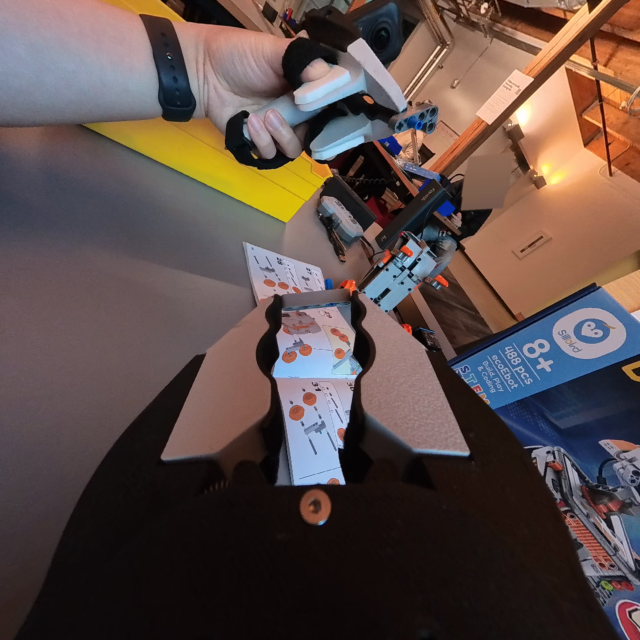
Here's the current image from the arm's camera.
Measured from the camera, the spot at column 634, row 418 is 20.6 cm away.
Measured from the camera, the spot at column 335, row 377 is 29.2 cm away.
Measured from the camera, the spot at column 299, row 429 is 22.3 cm away.
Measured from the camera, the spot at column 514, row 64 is 460.2 cm away.
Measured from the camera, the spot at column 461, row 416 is 7.1 cm away.
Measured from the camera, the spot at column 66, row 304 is 17.6 cm away.
